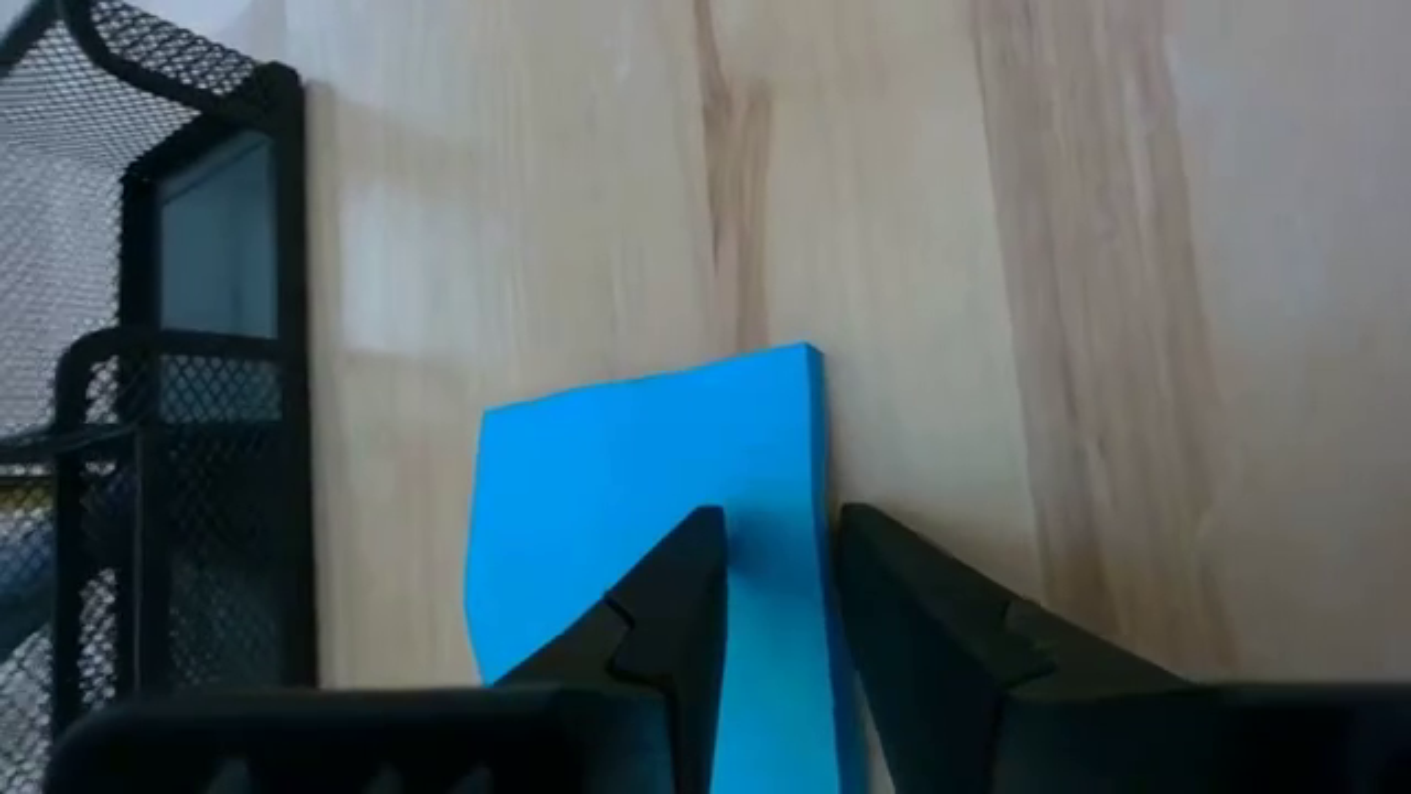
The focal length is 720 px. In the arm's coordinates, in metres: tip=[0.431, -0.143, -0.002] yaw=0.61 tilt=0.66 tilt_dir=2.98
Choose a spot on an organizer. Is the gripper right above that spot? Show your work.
Organizer: at (155, 338)
Where the gripper would land: (777, 528)
Offset right in the image ≈ -0.143 m
Offset up in the image ≈ 0.039 m
Image right, in the arm's axes = (cos(yaw), sin(yaw)) = (cos(0.61), sin(0.61)) = (0.820, 0.573)
Image up, in the arm's axes = (-sin(yaw), cos(yaw)) = (-0.573, 0.820)
Move = offset right * image right + offset up * image up = -0.143 * (0.820, 0.573) + 0.039 * (-0.573, 0.820) = (-0.140, -0.050) m
Target = tip + move = (0.431, -0.143) + (-0.140, -0.050) = (0.291, -0.193) m
Length of the move = sqrt((-0.140)^2 + (-0.050)^2) = 0.149 m
Lined up (within 0.02 m)? 0.149 >= 0.02, so no
